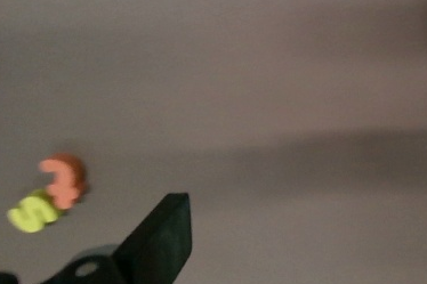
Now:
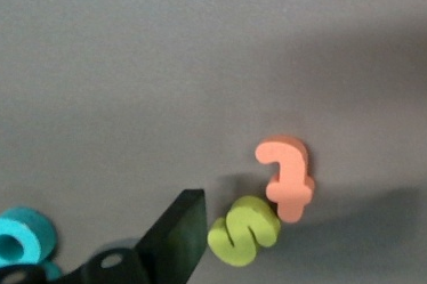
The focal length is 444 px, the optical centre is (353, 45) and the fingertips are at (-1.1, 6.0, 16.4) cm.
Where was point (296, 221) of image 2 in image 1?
[66, 209]
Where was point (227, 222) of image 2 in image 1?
[23, 205]
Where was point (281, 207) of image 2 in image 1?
[57, 199]
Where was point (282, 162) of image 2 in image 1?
[58, 172]
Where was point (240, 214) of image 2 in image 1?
[31, 201]
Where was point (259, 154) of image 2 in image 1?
[41, 167]
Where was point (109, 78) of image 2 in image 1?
out of view
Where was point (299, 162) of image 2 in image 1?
[70, 173]
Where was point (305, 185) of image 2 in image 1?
[74, 187]
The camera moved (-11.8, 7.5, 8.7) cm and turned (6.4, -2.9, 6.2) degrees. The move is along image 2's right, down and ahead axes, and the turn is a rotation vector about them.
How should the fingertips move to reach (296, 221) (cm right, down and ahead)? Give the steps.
Same point in image 1: (66, 209)
Lens distortion: small
Corrected for the turn = (66, 209) rotated by (-6.4, 2.9, -6.2) degrees = (105, 292)
Shift in x = 105 - 296 = -191 px
Pixels from centre = 105 - 353 = -248 px
Depth = (focal length × move right - pixels from centre × move ahead) / shift = (444 × (-11.8) - (-248) × 8.7) / (-191) = (-5239.2 - (-2157.6)) / (-191) = -3081.6 / (-191) = 16.1 cm
Right of the camera = (x - centre x) × depth / focal length = (296 - 353) × 16.1 / 444 = -2.1 cm
Down from the camera = (y - centre y) × depth / focal length = (221 - 45) × 16.1 / 444 = 6.4 cm
Offset = (right, down, depth) - fingertips = (-2.1, 6.4, 16.1) - (-1.1, 6.0, 16.4) = (-1.0, 0.4, -0.3) cm
If I closed now, would that point be between the fingertips? yes
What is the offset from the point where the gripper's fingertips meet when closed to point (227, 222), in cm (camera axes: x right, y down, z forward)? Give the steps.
Same point in image 1: (23, 205)
Lens distortion: small
Corrected for the turn = (23, 205) rotated by (-6.4, 2.9, -6.2) degrees = (63, 292)
Shift in x = 63 - 227 = -164 px
Pixels from centre = 63 - 353 = -290 px
Depth = (focal length × move right - pixels from centre × move ahead) / shift = (444 × (-11.8) - (-290) × 8.7) / (-164) = (-5239.2 - (-2523)) / (-164) = -2716.2 / (-164) = 16.6 cm
Right of the camera = (x - centre x) × depth / focal length = (227 - 353) × 16.6 / 444 = -4.7 cm
Down from the camera = (y - centre y) × depth / focal length = (222 - 45) × 16.6 / 444 = 6.6 cm
Offset = (right, down, depth) - fingertips = (-4.7, 6.6, 16.6) - (-1.1, 6.0, 16.4) = (-3.6, 0.6, 0.2) cm
If I closed now, would that point be between the fingertips? maybe
